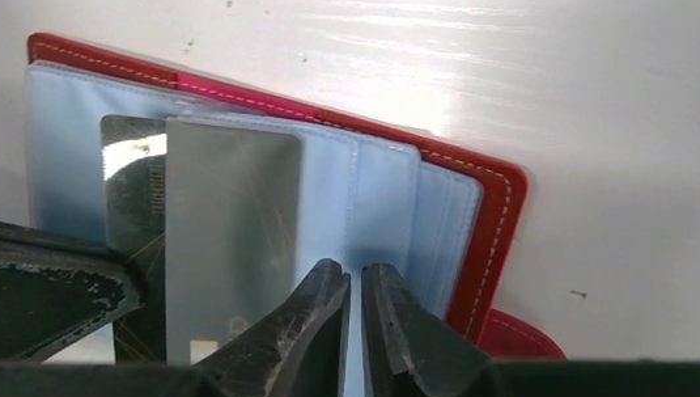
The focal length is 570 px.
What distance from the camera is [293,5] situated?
14.7 cm

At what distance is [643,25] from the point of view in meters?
0.119

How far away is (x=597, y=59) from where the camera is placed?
4.90 inches

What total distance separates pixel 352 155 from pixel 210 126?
0.041m

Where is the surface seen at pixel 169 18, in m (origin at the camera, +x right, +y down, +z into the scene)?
(-0.052, -0.051, 0.163)

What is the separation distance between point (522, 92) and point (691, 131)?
3.8cm

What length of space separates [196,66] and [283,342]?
0.104 metres

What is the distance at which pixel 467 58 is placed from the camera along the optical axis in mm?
135

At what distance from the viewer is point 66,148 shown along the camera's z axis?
18.6 cm

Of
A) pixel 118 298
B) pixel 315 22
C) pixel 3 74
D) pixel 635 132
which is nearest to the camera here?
pixel 635 132

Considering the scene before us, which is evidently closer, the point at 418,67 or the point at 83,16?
the point at 418,67

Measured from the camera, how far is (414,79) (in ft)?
0.465

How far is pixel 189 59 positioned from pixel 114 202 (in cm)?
4.9

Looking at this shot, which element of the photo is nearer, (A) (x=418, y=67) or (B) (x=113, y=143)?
(A) (x=418, y=67)

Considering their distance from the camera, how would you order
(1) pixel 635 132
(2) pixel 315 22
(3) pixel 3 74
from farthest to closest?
(3) pixel 3 74 → (2) pixel 315 22 → (1) pixel 635 132

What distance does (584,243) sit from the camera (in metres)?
0.139

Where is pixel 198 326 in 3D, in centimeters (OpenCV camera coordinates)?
(-4.6, 3.9, 17.3)

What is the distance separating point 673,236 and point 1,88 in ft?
0.699

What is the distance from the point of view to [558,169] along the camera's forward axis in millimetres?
136

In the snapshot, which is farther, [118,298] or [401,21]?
[118,298]

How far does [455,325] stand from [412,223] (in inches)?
1.29

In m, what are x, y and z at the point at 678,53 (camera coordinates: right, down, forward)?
(0.070, -0.031, 0.118)

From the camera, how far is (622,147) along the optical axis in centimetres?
12.9
